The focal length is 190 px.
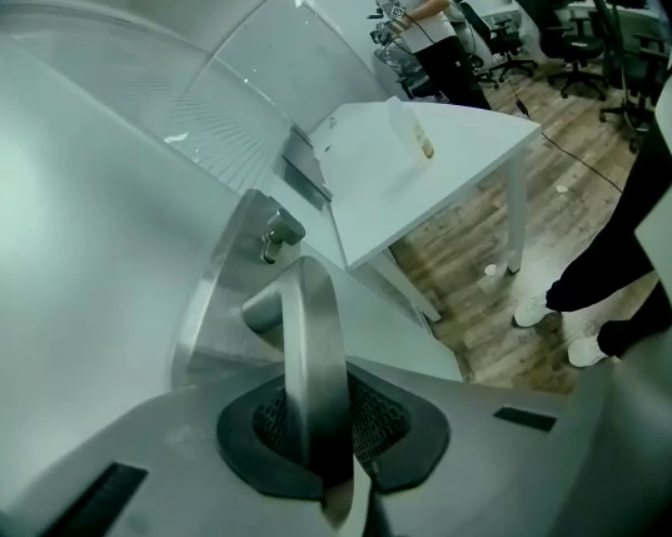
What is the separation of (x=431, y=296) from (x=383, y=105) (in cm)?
116.7

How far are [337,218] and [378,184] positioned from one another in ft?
0.564

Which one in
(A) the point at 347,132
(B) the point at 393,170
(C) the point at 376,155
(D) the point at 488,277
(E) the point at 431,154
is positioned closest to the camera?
(E) the point at 431,154

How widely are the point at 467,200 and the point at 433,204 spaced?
38.25 inches

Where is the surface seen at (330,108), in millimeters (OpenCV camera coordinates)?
(-33, -1901, 1830)

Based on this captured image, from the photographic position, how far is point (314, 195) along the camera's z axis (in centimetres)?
69.1

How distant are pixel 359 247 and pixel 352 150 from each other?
2.099 feet

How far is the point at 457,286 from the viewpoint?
90.8cm

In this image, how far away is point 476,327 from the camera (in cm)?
76.4

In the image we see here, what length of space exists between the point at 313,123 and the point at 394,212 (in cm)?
220.8

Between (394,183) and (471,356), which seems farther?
(471,356)

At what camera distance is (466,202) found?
1065 millimetres

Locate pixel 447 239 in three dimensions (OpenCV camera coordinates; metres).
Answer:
(0.676, -0.171, 1.058)

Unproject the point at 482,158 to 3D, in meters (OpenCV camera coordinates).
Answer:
(0.343, -0.251, 0.341)

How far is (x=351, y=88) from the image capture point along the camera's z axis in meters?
1.701

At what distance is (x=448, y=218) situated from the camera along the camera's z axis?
110.8 cm

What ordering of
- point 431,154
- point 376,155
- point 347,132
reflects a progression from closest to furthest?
point 431,154
point 376,155
point 347,132

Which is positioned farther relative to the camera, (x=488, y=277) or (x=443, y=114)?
(x=488, y=277)

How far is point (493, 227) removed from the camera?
0.888 metres

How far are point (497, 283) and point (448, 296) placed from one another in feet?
0.830

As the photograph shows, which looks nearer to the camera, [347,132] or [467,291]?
[467,291]

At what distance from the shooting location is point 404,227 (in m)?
0.420

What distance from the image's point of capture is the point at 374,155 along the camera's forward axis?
0.672m
